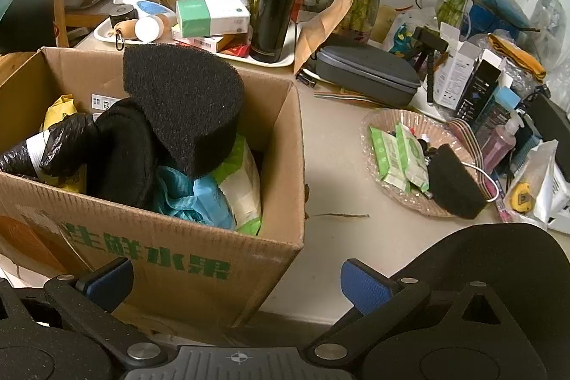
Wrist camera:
Grasp planning: width of the black foam block at pixel (190, 95) in centimeters? Leave out the unit. 7.4
Find the depth of the cardboard box at pixel (194, 273). I need it in centimeters. Leave out the unit. 19.6
What is the Euclidean distance between the cardboard box at pixel (194, 273) and the black foam block at pixel (190, 95) in centimeters? Leave out the unit. 11.5
